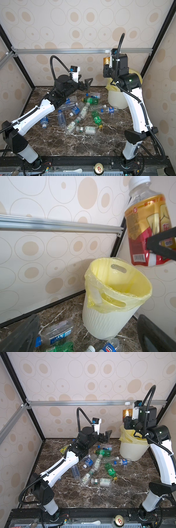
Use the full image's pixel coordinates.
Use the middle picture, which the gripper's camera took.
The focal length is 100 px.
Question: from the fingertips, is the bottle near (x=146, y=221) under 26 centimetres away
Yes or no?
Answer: yes

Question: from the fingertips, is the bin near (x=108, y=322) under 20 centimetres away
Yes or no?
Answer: no

